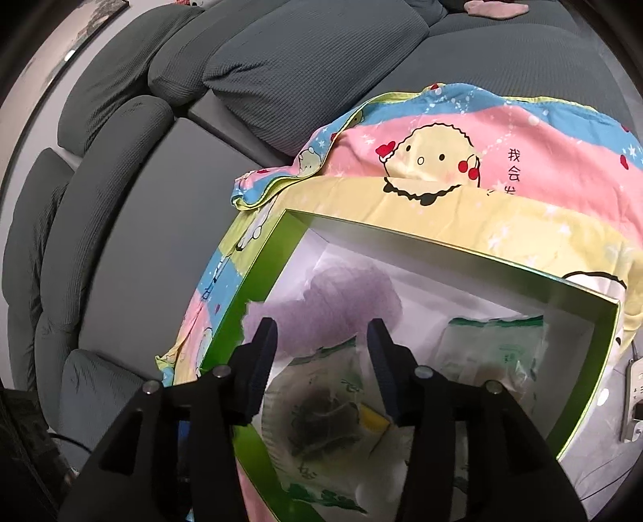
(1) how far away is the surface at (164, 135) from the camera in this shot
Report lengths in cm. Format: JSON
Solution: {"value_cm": 45.5}
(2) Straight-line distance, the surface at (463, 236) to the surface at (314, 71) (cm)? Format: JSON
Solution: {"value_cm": 42.4}
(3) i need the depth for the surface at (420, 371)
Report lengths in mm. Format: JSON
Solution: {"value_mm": 79}
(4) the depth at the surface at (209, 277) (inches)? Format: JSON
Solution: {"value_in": 20.4}
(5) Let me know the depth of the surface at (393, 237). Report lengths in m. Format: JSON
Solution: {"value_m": 0.141}
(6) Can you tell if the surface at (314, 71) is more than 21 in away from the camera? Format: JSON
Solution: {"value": false}
